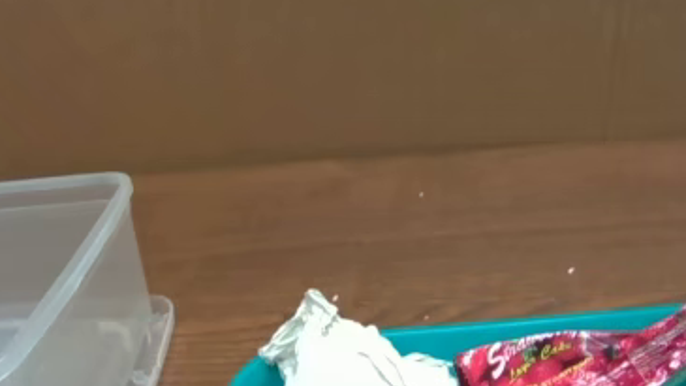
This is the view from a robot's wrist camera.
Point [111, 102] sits 62 centimeters from the camera.
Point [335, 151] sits 63 centimeters from the camera.
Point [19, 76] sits 62 centimeters from the camera.
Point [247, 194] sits 57 centimeters from the camera.
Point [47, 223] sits 38 centimeters from the camera.
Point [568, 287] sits 40 centimeters from the camera.
